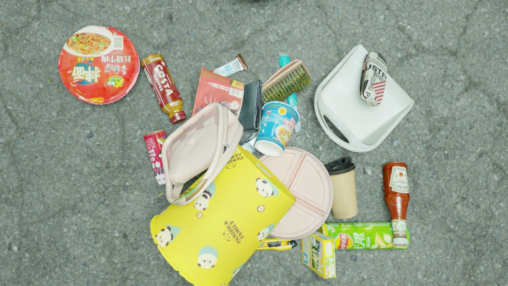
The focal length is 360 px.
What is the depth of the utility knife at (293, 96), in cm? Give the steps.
Edge pixels: (282, 52), (297, 132)
True size across the line of sight ≈ 21.2 cm
Size in the image = sqrt((297 - 282)^2 + (132 - 52)^2) = 81 px
Depth = focal length * true size / size in the image = 360 * 21.2 / 81 = 94.2 cm
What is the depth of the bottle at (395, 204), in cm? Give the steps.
Edge pixels: (395, 161), (399, 247)
True size across the line of sight ≈ 21.2 cm
Size in the image = sqrt((399 - 395)^2 + (247 - 161)^2) = 86 px
Depth = focal length * true size / size in the image = 360 * 21.2 / 86 = 88.7 cm
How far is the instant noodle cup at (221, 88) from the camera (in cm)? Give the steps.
Edge pixels: (203, 67), (193, 115)
True size across the line of sight ≈ 12.1 cm
Size in the image = sqrt((203 - 193)^2 + (115 - 67)^2) = 49 px
Depth = focal length * true size / size in the image = 360 * 12.1 / 49 = 88.9 cm
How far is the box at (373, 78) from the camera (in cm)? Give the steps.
Edge pixels: (377, 52), (369, 105)
True size across the line of sight ≈ 13.3 cm
Size in the image = sqrt((377 - 369)^2 + (105 - 52)^2) = 54 px
Depth = focal length * true size / size in the image = 360 * 13.3 / 54 = 88.7 cm
